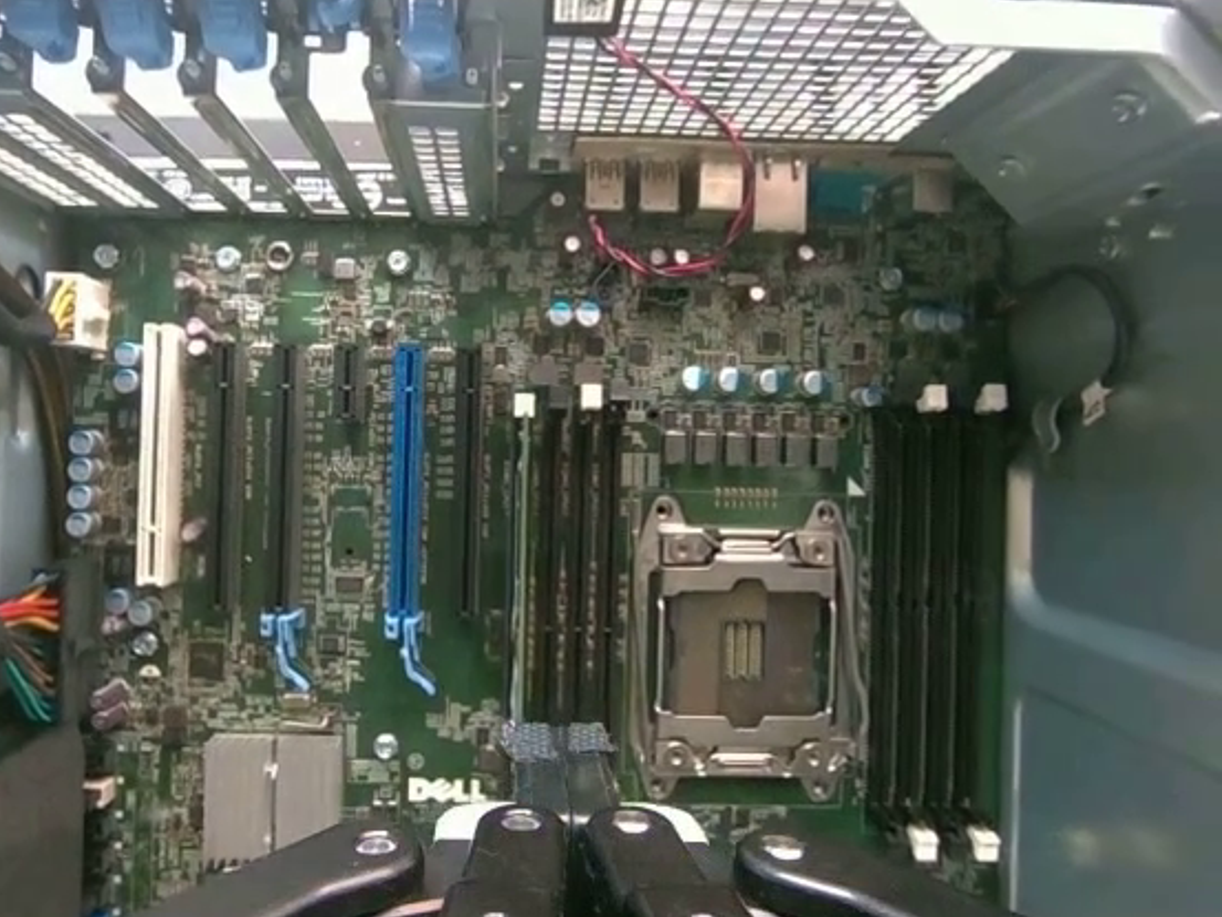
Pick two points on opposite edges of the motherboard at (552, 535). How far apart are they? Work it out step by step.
Physical size ≈ 26.5 cm
Edge pixels: (103, 564), (872, 516)
Apparent size = √((872 − 103)² + (564 − 516)²) = 770 px
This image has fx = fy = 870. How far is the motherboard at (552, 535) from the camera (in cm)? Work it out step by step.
Depth = focal length × physical size / apparent size = 870 × 26.5 / 770 = 29.9 cm
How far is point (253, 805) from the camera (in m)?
0.288
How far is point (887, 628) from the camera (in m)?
0.298
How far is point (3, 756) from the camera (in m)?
0.236
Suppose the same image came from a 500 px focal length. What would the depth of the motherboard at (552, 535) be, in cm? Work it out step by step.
Depth = focal length × physical size / apparent size = 500 × 26.5 / 770 = 17.2 cm
